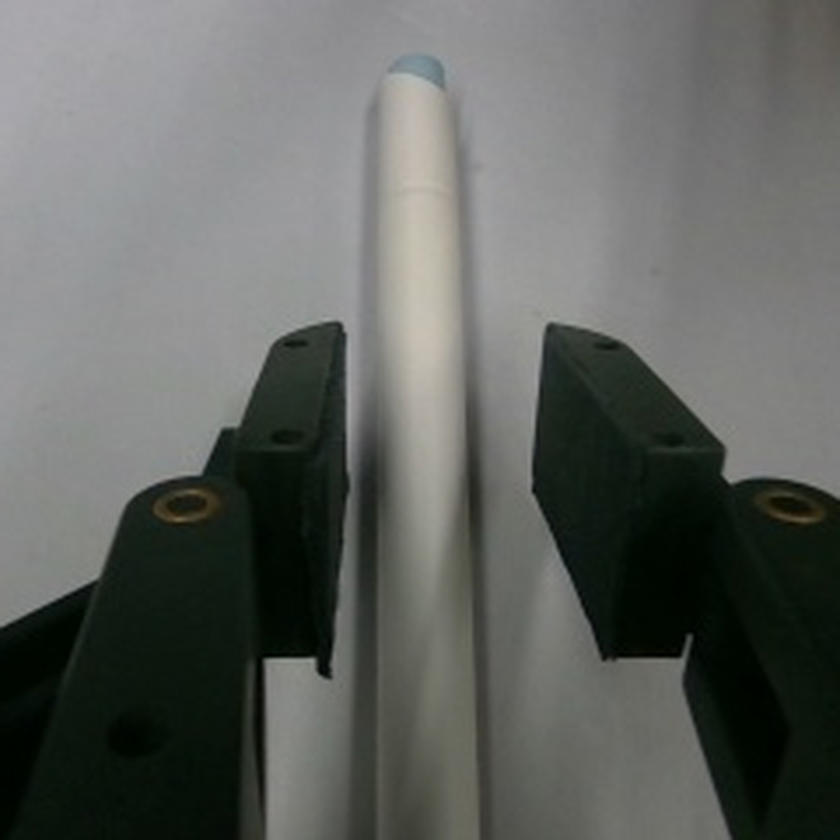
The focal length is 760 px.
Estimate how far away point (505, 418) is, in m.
0.12
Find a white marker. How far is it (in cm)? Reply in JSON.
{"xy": [428, 621], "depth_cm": 9.8}
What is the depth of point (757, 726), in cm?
6.3
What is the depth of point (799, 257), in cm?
13.1
